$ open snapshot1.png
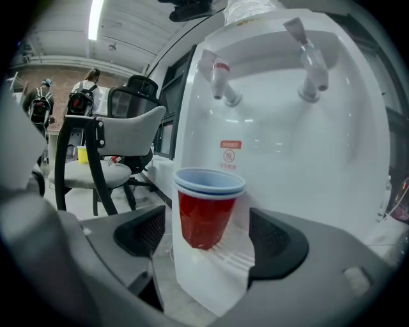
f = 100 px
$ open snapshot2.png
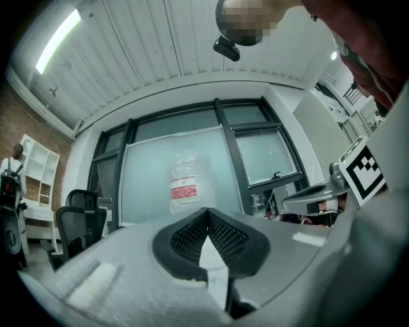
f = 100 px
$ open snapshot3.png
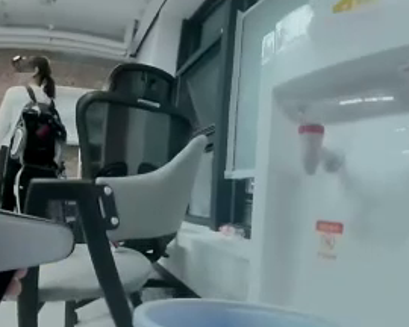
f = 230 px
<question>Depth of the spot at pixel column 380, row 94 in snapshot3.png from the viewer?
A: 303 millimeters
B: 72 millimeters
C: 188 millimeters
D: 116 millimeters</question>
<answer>C</answer>
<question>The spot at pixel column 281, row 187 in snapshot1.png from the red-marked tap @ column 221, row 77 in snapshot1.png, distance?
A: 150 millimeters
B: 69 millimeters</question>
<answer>A</answer>
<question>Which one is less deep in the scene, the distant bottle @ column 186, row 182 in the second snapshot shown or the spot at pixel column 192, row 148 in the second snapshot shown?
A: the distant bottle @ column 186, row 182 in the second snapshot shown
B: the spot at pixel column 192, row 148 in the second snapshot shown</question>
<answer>A</answer>
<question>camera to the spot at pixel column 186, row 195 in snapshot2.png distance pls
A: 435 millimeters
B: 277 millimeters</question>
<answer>A</answer>
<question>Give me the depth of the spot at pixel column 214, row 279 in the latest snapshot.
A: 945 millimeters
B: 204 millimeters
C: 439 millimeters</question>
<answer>A</answer>
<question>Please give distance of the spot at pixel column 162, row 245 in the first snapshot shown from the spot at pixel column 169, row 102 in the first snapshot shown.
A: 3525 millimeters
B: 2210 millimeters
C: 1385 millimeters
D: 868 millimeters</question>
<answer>B</answer>
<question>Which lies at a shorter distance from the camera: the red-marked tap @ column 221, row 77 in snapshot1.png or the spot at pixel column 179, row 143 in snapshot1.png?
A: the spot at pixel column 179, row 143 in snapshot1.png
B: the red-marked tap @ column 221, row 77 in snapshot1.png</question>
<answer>B</answer>
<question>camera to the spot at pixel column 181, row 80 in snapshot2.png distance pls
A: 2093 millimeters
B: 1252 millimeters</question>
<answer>B</answer>
